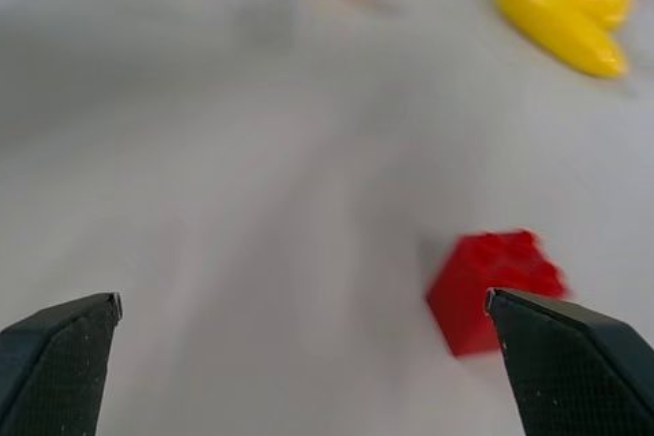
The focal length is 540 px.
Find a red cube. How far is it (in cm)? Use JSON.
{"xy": [485, 260], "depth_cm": 19.6}
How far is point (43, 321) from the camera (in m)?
0.078
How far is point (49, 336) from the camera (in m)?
0.074
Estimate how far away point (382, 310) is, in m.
0.215
